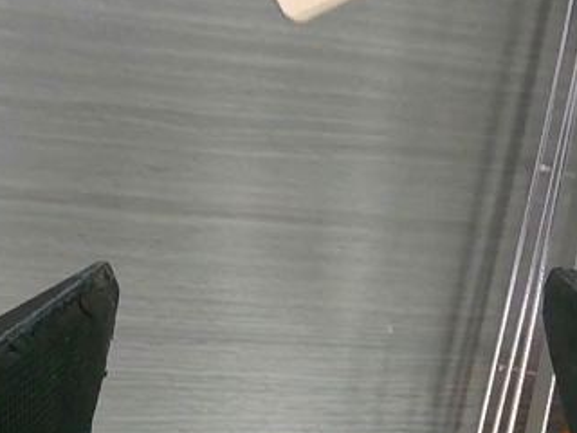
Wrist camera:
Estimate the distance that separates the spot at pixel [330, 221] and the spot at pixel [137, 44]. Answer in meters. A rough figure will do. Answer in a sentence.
A straight line from the spot at pixel [330, 221] to the spot at pixel [137, 44] would be 0.14 m long.

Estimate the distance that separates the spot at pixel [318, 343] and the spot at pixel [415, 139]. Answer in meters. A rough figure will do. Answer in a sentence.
A straight line from the spot at pixel [318, 343] to the spot at pixel [415, 139] would be 0.12 m long.

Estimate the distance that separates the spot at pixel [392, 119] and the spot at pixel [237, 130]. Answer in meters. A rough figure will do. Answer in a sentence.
A straight line from the spot at pixel [392, 119] to the spot at pixel [237, 130] would be 0.08 m long.

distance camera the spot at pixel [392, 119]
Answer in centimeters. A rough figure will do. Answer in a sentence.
Looking through the camera, the spot at pixel [392, 119] is about 38 cm away.

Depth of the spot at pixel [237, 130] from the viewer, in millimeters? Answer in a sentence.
The range from the camera to the spot at pixel [237, 130] is 374 mm.

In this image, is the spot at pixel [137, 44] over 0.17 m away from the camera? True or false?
true

